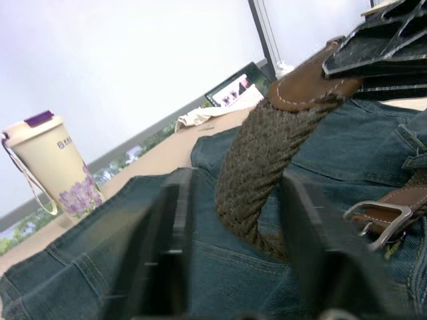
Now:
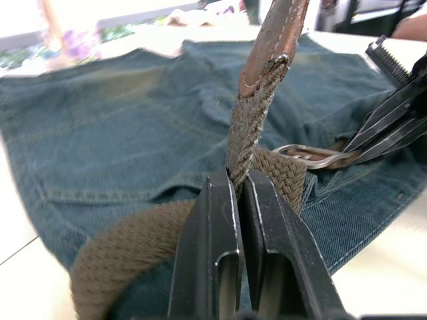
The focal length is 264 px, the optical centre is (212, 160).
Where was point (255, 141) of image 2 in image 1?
moved
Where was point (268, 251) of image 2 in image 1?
on the gripper
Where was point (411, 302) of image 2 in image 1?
out of view
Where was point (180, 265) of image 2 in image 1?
on the gripper
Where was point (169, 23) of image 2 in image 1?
[178, 129]
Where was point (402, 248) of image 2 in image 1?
out of view
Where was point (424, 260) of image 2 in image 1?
out of view
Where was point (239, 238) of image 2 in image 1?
on the gripper
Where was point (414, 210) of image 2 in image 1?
out of view
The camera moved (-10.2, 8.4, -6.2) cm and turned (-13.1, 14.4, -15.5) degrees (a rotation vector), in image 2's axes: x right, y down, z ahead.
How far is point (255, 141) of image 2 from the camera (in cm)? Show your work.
Same point in image 1: it moved, so can't triangulate
Depth by eye ≈ 7.4 cm
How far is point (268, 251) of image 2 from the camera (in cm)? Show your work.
Same point in image 1: it moves with the camera, so can't triangulate
Depth by eye ≈ 5.9 cm
